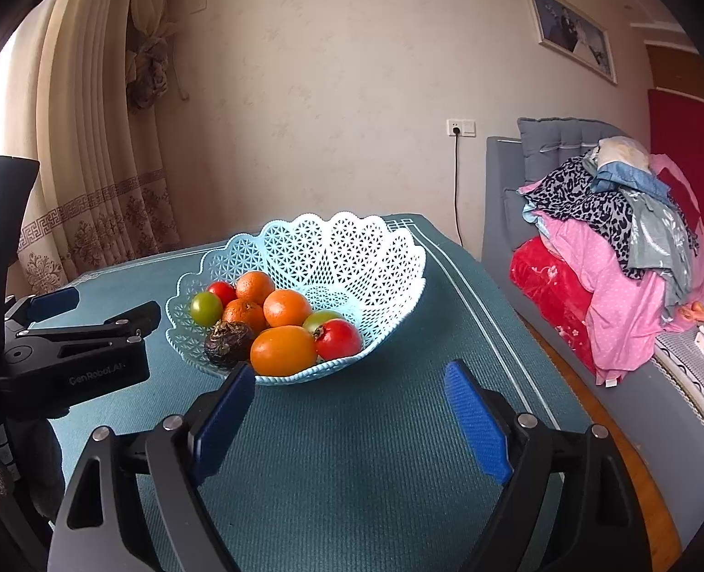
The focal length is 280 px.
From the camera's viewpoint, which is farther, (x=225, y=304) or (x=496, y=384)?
(x=225, y=304)

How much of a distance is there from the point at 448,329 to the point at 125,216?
1.186 meters

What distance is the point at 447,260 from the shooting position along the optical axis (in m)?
0.321

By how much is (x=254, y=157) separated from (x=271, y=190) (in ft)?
0.635

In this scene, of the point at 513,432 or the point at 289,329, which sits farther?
the point at 289,329

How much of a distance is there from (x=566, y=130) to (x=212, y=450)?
1870mm

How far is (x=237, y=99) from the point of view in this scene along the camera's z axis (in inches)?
41.06

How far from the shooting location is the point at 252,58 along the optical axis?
95.1cm

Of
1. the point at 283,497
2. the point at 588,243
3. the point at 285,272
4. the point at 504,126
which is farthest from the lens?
the point at 504,126

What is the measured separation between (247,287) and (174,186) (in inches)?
53.05

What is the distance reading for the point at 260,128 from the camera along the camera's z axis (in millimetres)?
1141

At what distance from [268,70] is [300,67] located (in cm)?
15.4

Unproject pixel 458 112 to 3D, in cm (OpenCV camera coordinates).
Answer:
(57.3, -93.5, 122.4)

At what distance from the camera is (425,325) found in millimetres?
238

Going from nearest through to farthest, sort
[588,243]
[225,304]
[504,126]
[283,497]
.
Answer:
[283,497], [225,304], [588,243], [504,126]

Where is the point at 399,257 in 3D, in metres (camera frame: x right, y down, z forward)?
(0.042, -0.025, 0.248)

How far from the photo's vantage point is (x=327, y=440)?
0.502ft

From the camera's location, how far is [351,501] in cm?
11.7

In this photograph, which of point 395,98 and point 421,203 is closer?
point 395,98

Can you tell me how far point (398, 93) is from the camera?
1151mm

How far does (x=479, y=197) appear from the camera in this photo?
1475mm

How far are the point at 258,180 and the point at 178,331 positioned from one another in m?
1.258

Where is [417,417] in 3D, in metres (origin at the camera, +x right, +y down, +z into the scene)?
(0.042, 0.084, 0.162)
